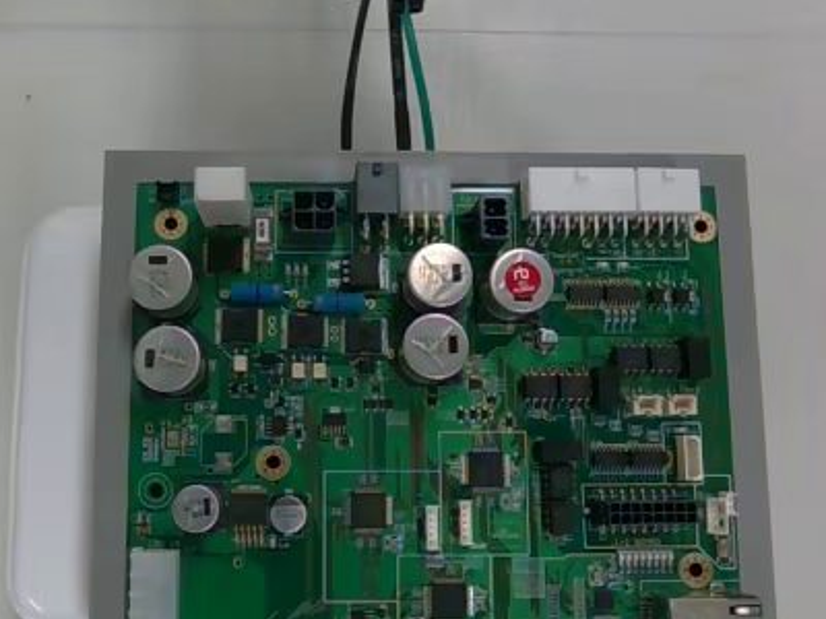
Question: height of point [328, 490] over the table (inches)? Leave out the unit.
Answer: 5.8

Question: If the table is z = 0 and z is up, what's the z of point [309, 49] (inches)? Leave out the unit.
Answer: 0.0

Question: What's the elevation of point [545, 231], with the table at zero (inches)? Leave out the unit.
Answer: 6.1

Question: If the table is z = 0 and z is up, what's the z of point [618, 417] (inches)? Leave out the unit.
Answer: 5.9

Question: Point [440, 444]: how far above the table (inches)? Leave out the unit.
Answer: 5.8

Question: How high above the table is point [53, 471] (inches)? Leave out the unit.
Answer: 4.5

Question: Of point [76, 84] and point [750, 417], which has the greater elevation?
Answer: point [750, 417]

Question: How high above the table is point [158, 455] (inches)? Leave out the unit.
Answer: 5.8

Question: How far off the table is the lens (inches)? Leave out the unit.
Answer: 14.9

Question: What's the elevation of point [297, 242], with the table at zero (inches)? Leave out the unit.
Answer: 5.9

